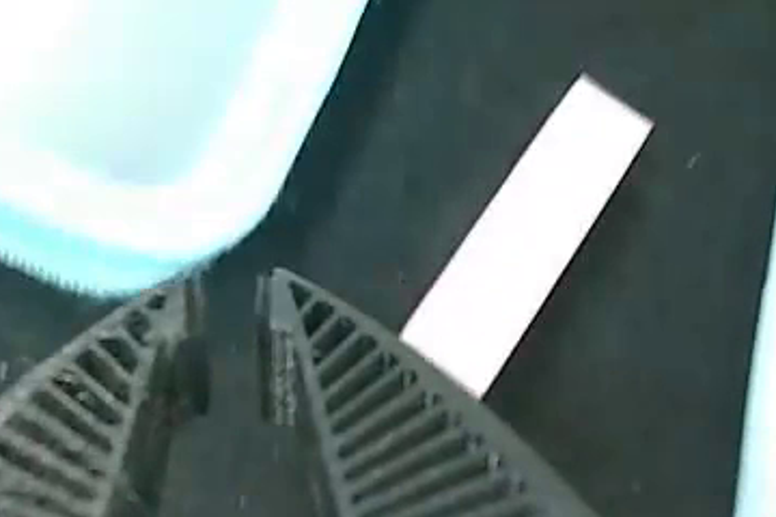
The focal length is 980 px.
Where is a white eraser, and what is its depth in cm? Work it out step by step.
Pixel: (524, 233)
Edge pixels: (488, 206), (568, 261)
Size in the image = sqrt((568 - 488)**2 + (261 - 206)**2) = 97 px
Actual size ~ 1.8 cm
Depth = focal length * actual size / size in the image = 980 * 1.8 / 97 = 18.2 cm
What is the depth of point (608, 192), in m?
0.191
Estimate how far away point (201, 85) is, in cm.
19.5
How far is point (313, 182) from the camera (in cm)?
18.9
